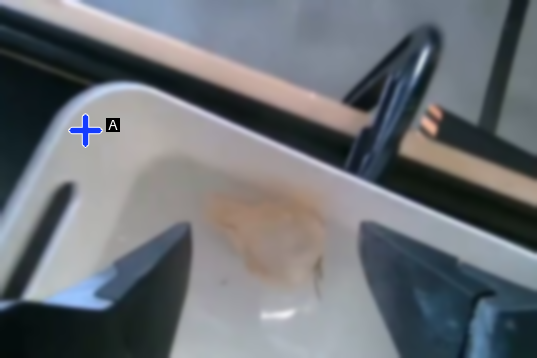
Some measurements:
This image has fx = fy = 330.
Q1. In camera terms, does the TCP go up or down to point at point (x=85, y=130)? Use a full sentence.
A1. In the camera picture, the vertical way to aim at point (x=85, y=130) is up.

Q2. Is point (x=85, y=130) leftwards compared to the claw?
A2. Yes

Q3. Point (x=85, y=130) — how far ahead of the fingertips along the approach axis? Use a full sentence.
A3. The along-axis distance from the fingertips to point (x=85, y=130) works out to 16 millimeters.

